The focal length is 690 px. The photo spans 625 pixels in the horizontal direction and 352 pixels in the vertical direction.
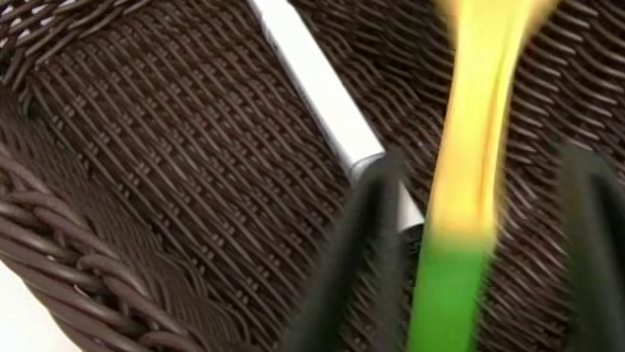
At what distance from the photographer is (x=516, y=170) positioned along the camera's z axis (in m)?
0.285

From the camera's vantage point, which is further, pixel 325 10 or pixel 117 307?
pixel 325 10

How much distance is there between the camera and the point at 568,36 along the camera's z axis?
24.1cm

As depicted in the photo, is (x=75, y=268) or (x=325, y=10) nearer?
(x=75, y=268)

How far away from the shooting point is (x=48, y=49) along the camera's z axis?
0.305 meters

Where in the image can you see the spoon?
(472, 131)

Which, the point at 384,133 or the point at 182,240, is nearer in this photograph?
the point at 182,240

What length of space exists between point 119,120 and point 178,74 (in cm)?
3.4

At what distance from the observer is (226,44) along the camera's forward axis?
31.9 cm

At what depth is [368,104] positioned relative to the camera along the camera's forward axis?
30.1 centimetres

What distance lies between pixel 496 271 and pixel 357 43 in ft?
0.413

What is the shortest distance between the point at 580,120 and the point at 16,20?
0.225 meters

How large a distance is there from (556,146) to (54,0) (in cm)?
21.2

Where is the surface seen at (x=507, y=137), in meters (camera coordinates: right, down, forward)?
(0.082, -0.016, 0.283)

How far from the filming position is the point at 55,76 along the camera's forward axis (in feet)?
0.978

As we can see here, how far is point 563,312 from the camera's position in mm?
247

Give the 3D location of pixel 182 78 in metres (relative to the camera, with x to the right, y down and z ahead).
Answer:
(-0.054, -0.041, 0.307)

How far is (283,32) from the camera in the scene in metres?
0.303
